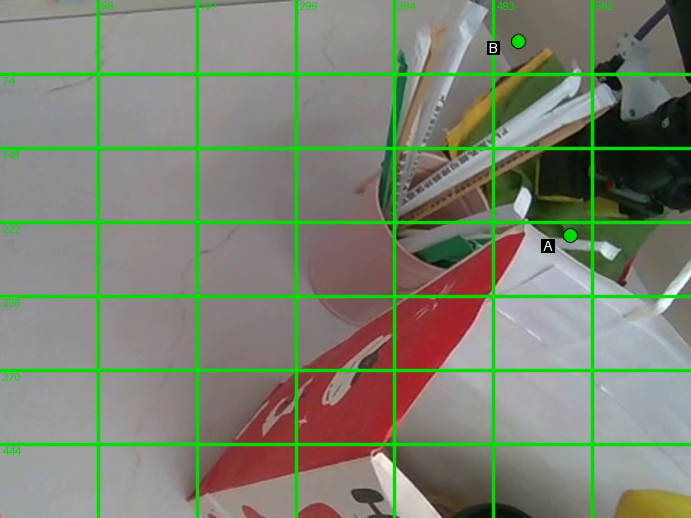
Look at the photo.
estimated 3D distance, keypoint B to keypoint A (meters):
0.350
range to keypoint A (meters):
0.567
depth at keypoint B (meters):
0.806
